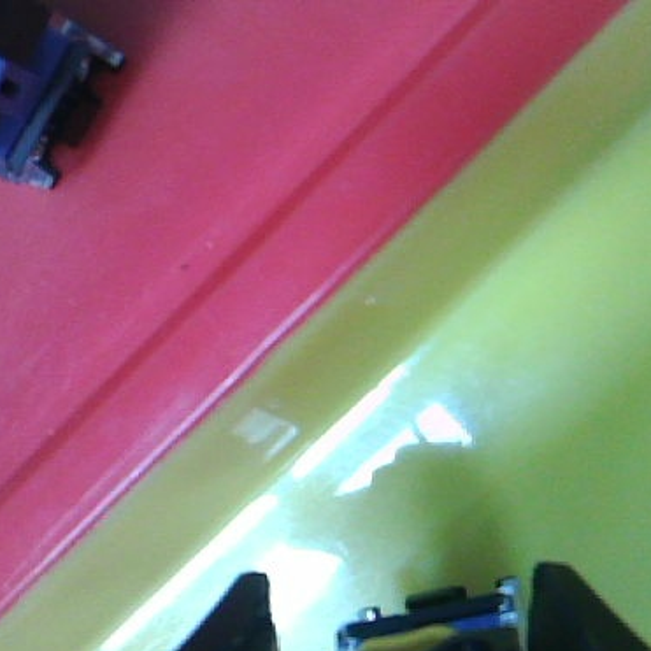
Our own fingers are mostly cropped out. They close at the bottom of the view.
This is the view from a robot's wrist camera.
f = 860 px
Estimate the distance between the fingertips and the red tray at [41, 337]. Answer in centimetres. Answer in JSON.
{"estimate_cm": 10.5}
